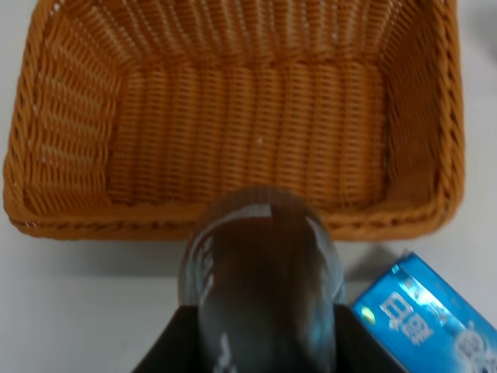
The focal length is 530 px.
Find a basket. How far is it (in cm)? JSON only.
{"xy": [98, 224], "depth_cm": 33.4}
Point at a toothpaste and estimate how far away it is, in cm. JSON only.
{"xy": [432, 343], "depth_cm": 32.0}
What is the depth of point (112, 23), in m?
0.414
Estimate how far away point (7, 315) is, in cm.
42.5
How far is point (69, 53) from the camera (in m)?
0.407
